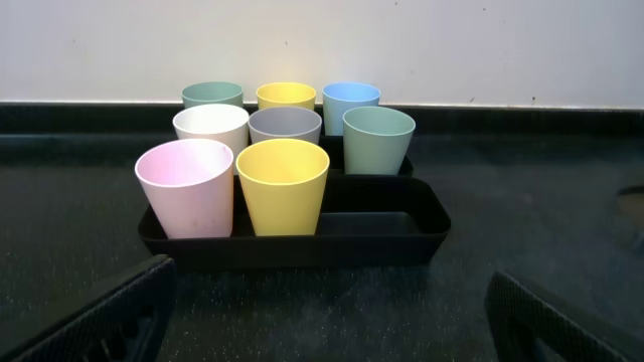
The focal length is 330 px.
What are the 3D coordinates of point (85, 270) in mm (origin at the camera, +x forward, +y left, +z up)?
(282, 202, -78)

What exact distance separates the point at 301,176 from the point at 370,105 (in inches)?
6.78

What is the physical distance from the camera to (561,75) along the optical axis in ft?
1.75

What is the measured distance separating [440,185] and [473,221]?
72 millimetres

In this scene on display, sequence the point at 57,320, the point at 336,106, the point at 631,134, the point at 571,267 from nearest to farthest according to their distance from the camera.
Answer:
the point at 57,320 → the point at 571,267 → the point at 336,106 → the point at 631,134

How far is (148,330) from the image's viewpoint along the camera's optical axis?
0.09 metres

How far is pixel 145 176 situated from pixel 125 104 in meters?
0.31

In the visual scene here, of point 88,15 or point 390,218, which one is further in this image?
point 88,15

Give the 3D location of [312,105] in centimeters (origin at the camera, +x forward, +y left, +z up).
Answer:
(43.9, 0.5, 10.4)

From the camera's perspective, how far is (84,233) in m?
0.32

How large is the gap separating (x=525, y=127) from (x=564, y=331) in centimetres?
60.2

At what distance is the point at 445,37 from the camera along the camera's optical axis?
49.1 cm

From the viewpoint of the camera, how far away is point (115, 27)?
18.16 inches

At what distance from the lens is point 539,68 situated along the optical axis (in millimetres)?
525

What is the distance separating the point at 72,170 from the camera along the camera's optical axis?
41.6cm

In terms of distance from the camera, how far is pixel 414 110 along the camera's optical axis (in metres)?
0.54

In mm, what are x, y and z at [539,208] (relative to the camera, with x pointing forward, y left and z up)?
(393, -272, -33)

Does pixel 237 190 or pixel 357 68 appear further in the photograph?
pixel 357 68

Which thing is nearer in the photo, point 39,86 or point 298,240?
point 298,240

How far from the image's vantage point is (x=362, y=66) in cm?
50.9

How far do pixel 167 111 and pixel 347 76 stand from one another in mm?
287

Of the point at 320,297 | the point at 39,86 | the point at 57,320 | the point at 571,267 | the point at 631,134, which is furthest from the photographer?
the point at 631,134

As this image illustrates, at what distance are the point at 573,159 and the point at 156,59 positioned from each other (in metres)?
0.66
